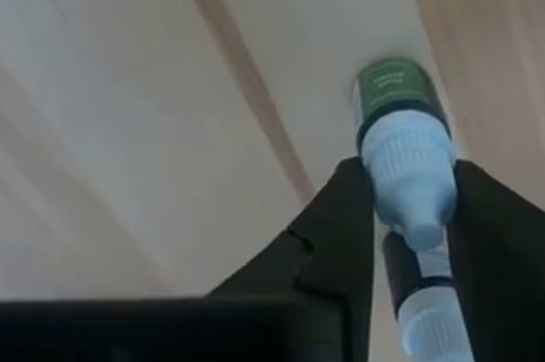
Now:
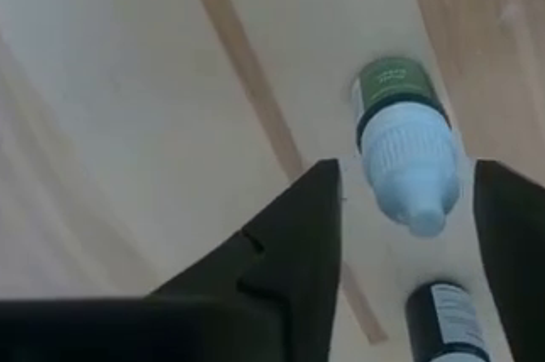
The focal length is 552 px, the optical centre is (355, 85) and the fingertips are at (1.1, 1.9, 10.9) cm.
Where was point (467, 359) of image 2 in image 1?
[445, 292]
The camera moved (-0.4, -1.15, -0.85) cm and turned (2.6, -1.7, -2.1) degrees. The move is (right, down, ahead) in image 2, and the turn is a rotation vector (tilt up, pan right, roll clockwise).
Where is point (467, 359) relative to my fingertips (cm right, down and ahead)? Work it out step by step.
Same point in image 1: (445, 292)
Lens distortion: small
Corrected for the turn = (445, 292) rotated by (-2.6, 1.7, 2.1) degrees = (455, 326)
Shift in y = 326 − 359 = -33 px
Pixels from centre = 326 − 85 = 241 px
Depth = (focal length × move down − pixels from centre × move ahead) / shift = (552 × (-1.15) − 241 × (-0.85)) / (-33) = (-634.8 − (-204.85)) / (-33) = -429.95 / (-33) = 13.0 cm
Right of the camera = (x − centre x) × depth / focal length = (467 − 355) × 13.0 / 552 = 2.6 cm
Down from the camera = (y − centre y) × depth / focal length = (359 − 85) × 13.0 / 552 = 6.5 cm
Offset = (right, down, depth) − fingertips = (2.6, 6.5, 13.0) − (1.1, 1.9, 10.9) = (1.5, 4.6, 2.1) cm
Between the fingers? no
